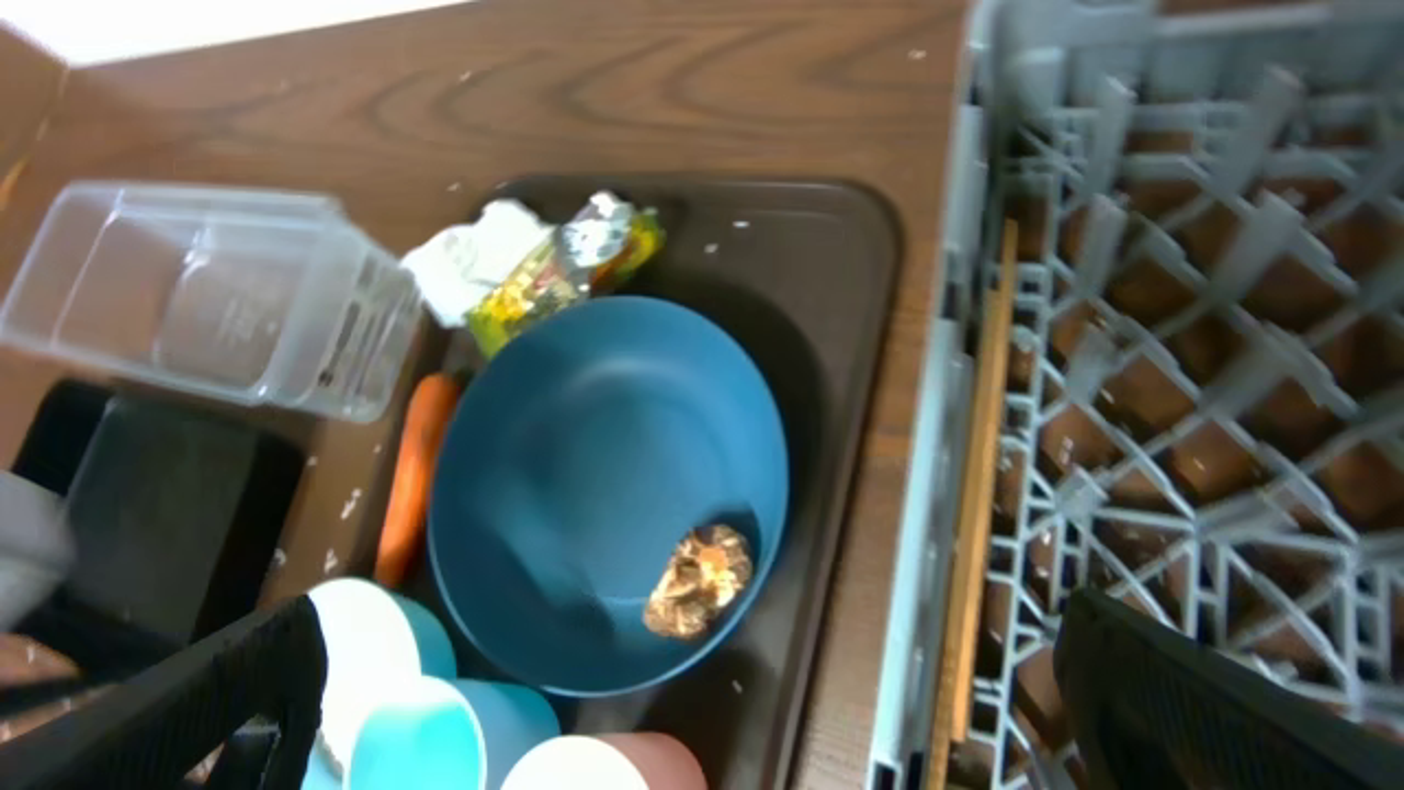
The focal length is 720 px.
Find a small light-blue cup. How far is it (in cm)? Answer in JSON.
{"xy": [450, 731], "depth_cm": 34.0}
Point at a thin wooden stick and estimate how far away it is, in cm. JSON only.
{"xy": [981, 450], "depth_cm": 32.2}
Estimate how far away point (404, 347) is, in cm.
49.1
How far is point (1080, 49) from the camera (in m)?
0.32
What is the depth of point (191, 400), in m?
0.58
